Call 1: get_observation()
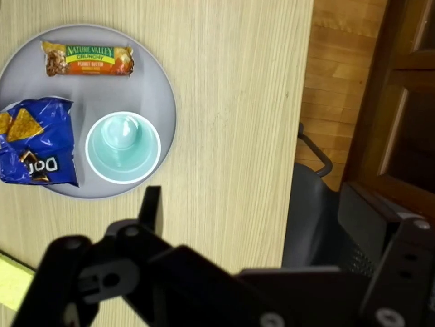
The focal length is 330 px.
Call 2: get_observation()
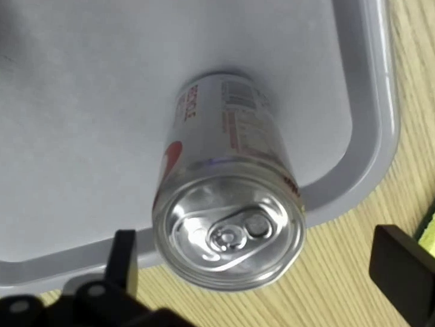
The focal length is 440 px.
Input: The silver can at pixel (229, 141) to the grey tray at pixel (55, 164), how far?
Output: About 5.6 inches
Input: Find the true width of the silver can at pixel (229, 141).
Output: About 2.0 inches
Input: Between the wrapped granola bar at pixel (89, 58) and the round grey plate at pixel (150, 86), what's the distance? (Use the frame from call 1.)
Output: About 3.9 inches
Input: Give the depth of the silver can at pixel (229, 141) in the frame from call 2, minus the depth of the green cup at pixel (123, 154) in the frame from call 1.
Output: -14.1 inches
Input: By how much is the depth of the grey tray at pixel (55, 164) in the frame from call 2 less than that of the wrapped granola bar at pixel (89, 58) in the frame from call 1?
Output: 7.8 inches
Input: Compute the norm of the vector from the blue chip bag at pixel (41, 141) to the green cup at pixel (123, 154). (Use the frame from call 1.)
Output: About 4.7 inches
